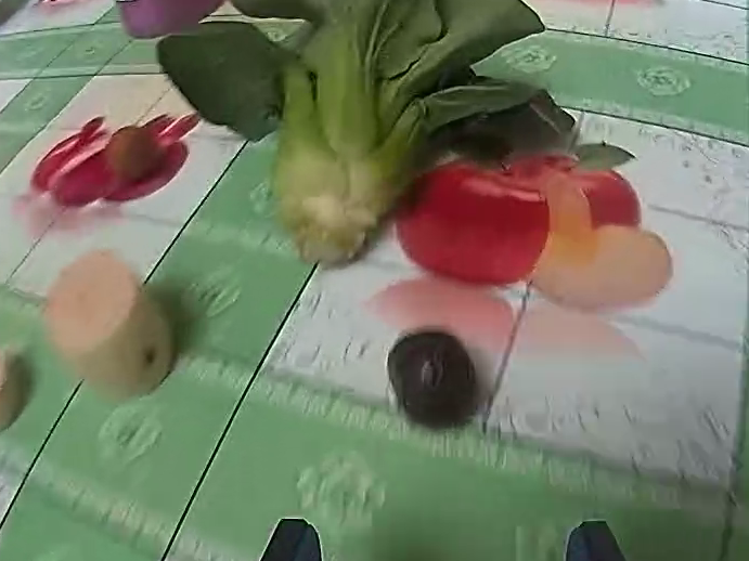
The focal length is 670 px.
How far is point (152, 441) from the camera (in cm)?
17.9
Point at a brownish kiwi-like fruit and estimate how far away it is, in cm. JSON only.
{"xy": [133, 149], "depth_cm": 23.3}
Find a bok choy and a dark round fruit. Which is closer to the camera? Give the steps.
Bok choy: pixel (356, 99), depth ~ 19.2 cm
Dark round fruit: pixel (434, 380), depth ~ 16.1 cm
Comparison: 16.1 < 19.2
Closer: dark round fruit
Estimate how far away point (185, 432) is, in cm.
18.0
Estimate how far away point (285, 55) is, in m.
0.196
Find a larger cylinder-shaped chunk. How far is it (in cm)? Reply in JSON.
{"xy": [112, 323], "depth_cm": 16.8}
